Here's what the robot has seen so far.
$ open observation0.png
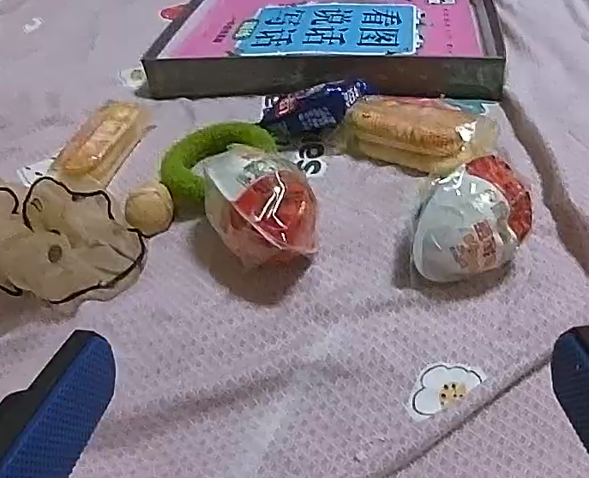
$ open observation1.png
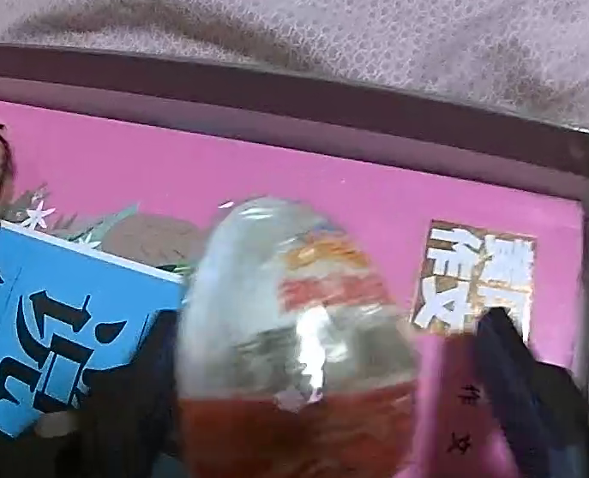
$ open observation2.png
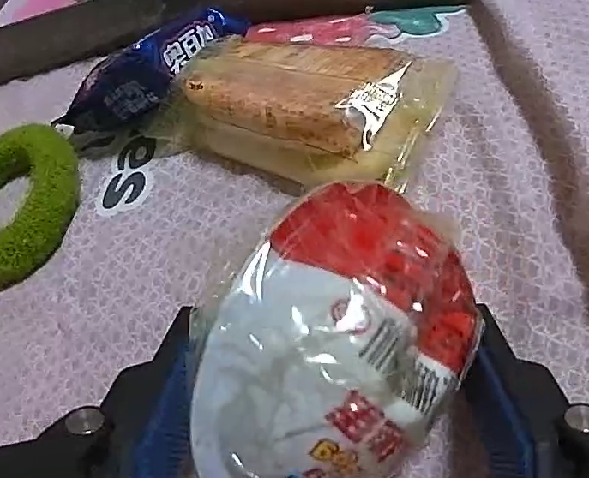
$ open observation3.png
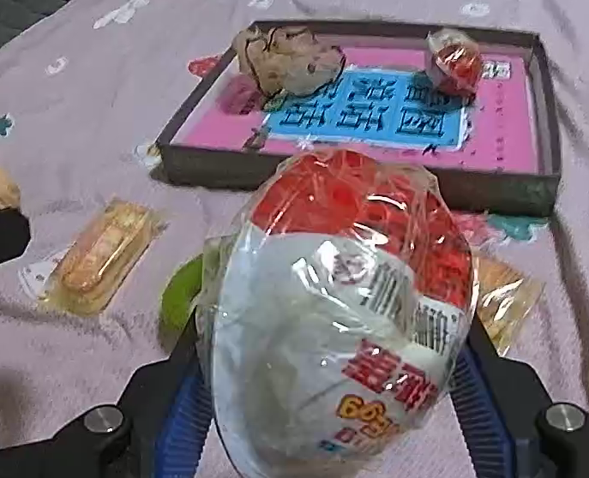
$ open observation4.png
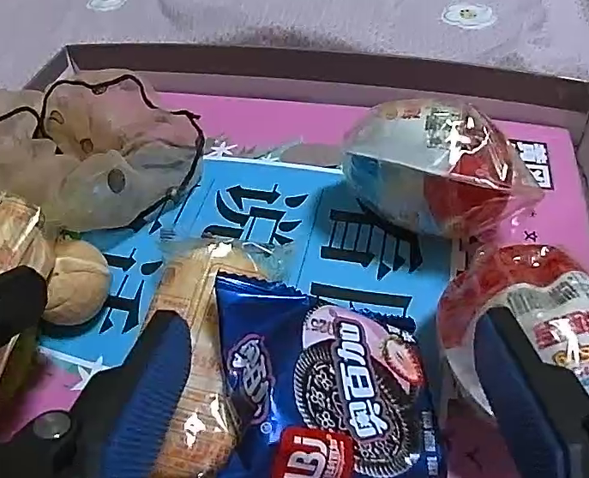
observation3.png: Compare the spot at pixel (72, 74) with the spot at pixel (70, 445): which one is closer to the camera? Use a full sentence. Comparing the spot at pixel (72, 74) and the spot at pixel (70, 445), the smaller distance from the camera belongs to the spot at pixel (70, 445).
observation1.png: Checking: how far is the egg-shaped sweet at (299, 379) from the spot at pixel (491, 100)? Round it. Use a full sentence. Measured point to point, the egg-shaped sweet at (299, 379) and the spot at pixel (491, 100) are 11 cm apart.
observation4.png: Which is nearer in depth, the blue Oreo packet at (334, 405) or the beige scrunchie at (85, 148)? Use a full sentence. When the blue Oreo packet at (334, 405) and the beige scrunchie at (85, 148) are compared by distance to the camera, the closer is the blue Oreo packet.
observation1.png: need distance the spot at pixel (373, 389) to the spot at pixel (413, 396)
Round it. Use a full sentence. distance from the spot at pixel (373, 389) to the spot at pixel (413, 396) is roughly 1 cm
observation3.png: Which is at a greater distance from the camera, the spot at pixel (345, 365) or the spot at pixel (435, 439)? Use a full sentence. Of the spot at pixel (345, 365) and the spot at pixel (435, 439), the one sitting further away is the spot at pixel (435, 439).
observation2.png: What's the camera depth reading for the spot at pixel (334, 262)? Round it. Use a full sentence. The range from the camera to the spot at pixel (334, 262) is 10 cm.
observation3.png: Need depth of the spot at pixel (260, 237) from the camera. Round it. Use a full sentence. Seen from the camera, the spot at pixel (260, 237) lies at a depth of 10 cm.
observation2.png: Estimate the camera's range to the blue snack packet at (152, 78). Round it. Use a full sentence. The photo places the blue snack packet at (152, 78) at a depth of 17 cm.
